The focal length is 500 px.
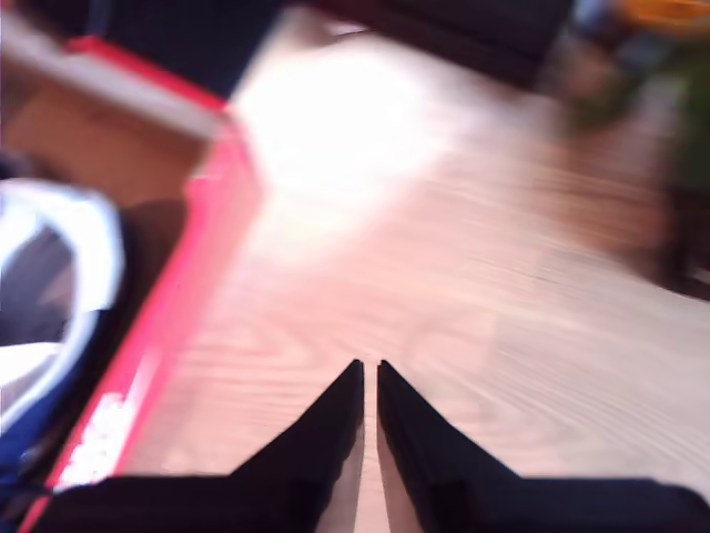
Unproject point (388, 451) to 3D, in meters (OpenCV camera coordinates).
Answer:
(0.006, 0.038, 0.103)

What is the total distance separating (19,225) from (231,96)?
6.20 inches

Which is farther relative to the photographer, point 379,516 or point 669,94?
point 669,94

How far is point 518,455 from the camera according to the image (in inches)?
11.30

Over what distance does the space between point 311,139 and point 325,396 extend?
259mm

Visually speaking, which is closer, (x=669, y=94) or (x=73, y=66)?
(x=73, y=66)

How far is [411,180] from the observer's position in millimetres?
331

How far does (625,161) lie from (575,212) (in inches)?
1.97

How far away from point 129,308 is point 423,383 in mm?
183

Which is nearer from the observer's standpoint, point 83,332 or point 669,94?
point 83,332

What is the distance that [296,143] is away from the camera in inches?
13.32

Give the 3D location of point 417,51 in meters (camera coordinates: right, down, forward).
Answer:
(0.039, -0.150, 0.354)

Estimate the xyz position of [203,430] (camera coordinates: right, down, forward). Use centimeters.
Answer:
(-9.1, 9.5, 29.4)

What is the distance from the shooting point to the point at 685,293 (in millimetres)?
307

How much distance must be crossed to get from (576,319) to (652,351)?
0.047m

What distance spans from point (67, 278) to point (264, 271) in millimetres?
107

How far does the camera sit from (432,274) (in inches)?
12.39

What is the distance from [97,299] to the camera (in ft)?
0.800

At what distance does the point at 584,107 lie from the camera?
341 mm

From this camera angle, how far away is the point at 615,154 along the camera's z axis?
1.091 ft

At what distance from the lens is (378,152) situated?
33.6cm
